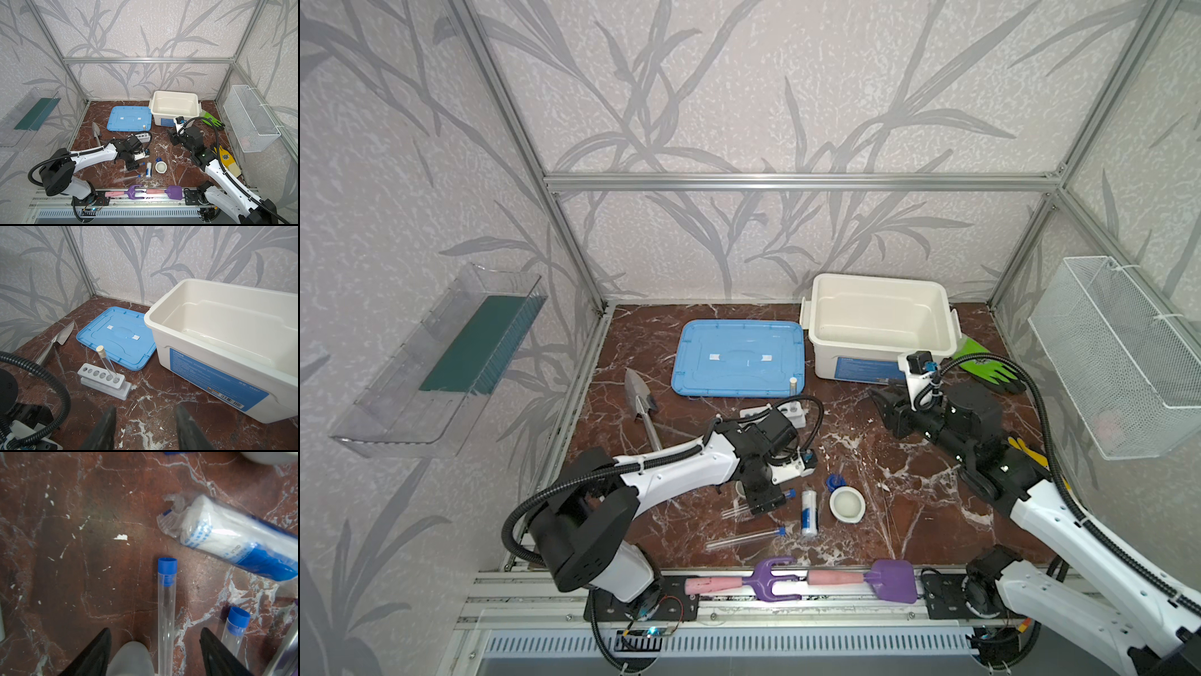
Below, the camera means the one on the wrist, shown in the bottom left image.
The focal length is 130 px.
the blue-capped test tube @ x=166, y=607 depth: 117 millimetres
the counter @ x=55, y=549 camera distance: 111 millimetres
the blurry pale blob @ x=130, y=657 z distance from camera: 103 millimetres
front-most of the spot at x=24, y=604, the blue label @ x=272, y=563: the blue label @ x=272, y=563
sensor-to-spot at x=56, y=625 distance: 128 millimetres
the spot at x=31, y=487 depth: 101 millimetres
